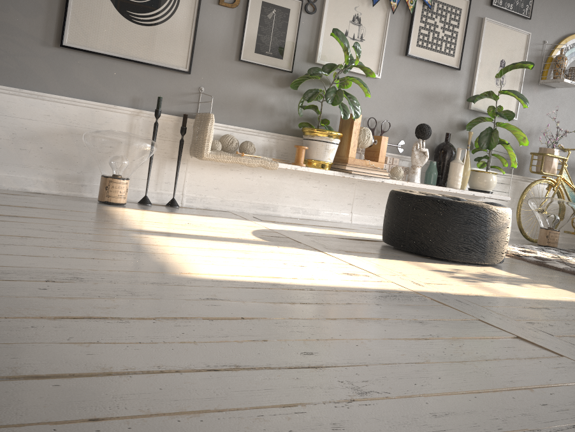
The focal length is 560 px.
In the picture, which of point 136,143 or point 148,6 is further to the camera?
point 148,6

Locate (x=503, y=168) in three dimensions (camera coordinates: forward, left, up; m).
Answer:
(5.13, -1.99, 0.43)

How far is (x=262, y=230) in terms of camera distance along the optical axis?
10.6 feet

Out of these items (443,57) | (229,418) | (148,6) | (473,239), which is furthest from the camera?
(443,57)

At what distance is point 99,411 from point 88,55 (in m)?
3.03

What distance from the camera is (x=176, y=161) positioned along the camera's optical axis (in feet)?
12.5

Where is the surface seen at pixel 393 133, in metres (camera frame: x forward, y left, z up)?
(4.53, -0.86, 0.67)

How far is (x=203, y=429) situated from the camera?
877 mm

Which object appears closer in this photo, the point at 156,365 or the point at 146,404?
the point at 146,404

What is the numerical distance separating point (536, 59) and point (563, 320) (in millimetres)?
3817

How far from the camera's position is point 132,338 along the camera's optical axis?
1214mm

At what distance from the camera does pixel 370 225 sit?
451cm

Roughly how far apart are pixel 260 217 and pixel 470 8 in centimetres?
259

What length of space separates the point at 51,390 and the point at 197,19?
3178mm

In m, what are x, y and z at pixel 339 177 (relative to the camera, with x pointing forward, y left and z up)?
(4.38, -0.41, 0.30)

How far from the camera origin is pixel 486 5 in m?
4.76

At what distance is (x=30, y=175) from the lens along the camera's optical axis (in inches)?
135

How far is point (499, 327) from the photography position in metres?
1.78

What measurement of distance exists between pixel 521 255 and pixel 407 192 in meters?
1.10

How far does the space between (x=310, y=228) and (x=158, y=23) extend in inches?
65.1

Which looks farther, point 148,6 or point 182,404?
point 148,6

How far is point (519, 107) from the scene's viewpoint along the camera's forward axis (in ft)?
16.8

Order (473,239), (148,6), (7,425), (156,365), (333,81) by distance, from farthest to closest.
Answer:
1. (333,81)
2. (148,6)
3. (473,239)
4. (156,365)
5. (7,425)
